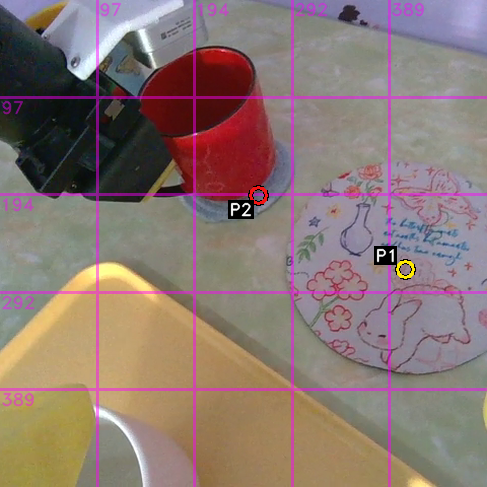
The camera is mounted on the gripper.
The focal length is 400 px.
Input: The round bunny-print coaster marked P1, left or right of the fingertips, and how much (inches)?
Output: right: 4 inches
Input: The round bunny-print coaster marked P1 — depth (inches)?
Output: 12 inches
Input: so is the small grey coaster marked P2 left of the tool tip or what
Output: yes
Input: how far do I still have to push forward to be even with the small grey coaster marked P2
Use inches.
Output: 10 inches
